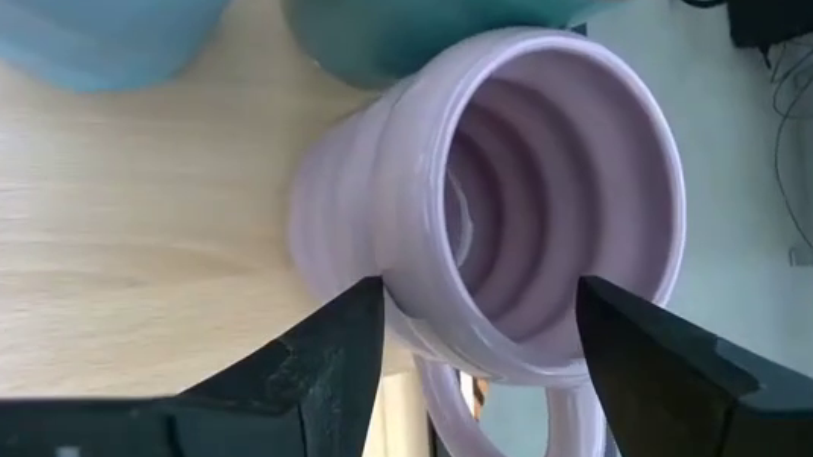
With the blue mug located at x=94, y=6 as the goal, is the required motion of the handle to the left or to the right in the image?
left

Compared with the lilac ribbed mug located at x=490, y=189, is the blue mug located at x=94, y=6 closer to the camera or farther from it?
closer

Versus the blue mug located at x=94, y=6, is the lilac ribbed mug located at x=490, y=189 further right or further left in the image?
right

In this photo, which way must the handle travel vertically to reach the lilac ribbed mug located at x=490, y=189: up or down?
up

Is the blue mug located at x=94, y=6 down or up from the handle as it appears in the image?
up

